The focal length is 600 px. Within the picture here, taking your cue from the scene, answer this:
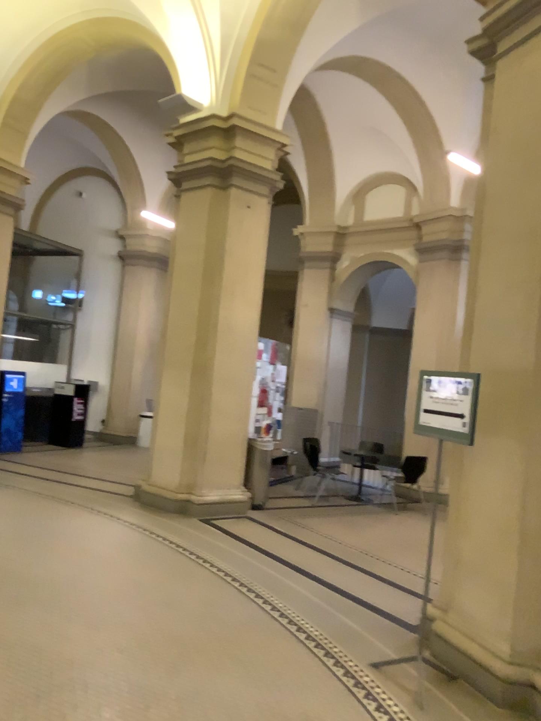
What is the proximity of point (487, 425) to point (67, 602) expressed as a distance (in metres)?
2.99

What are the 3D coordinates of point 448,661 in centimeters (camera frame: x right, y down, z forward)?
(106, 183, 360)

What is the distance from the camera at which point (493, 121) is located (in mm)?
3838

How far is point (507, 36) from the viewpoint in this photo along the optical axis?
3852 mm

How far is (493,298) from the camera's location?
3.80 m

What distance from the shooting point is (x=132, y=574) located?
15.3 ft

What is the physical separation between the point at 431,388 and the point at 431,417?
0.17 metres

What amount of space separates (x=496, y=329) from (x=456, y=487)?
1.12 metres

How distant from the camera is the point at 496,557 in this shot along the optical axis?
3.50 meters

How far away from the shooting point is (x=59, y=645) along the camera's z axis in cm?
342

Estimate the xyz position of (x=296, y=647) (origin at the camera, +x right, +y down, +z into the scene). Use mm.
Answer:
(150, 1798, 3713)

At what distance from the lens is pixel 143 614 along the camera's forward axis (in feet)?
13.0

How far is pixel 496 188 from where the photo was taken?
12.5 feet

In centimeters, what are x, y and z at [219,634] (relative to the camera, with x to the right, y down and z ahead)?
(-33, 175, 380)

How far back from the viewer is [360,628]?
13.4 ft
